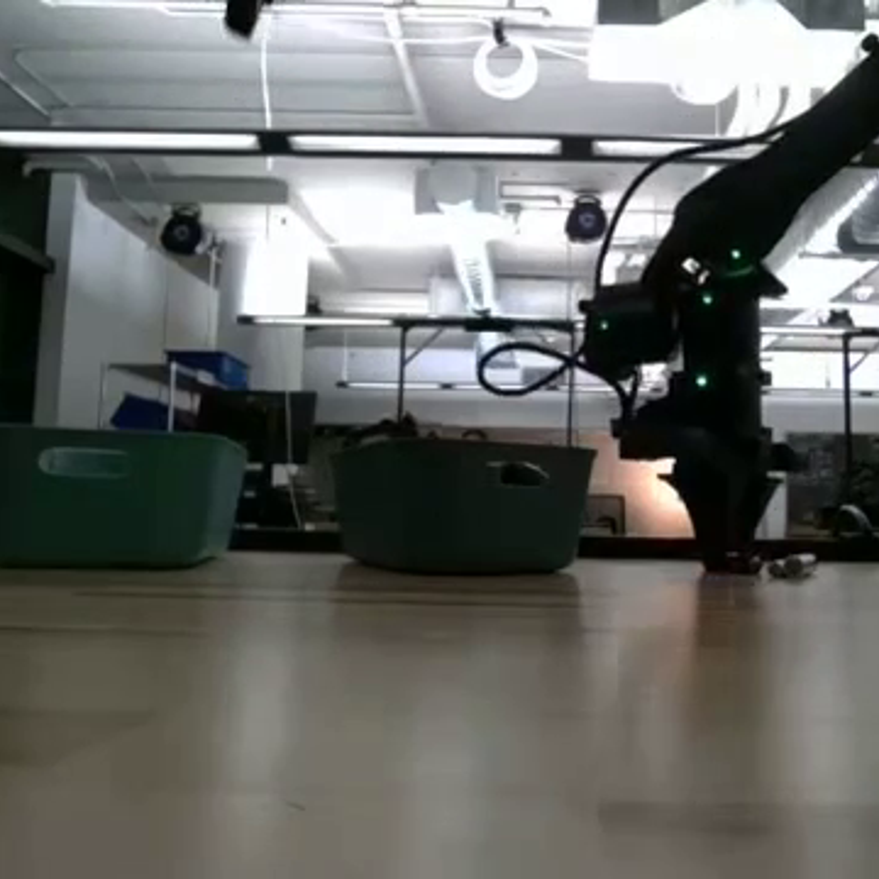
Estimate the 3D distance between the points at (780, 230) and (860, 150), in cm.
7.4
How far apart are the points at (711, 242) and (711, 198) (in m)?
0.033
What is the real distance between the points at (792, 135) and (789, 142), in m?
0.005
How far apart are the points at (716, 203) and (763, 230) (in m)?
0.038
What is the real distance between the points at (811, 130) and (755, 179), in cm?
4.7
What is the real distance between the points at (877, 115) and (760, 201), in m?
0.090
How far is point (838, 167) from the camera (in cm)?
56.2
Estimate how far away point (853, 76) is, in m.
0.537
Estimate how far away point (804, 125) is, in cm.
55.2
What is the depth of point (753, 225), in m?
0.556
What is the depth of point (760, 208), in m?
0.557
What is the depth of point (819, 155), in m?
0.544
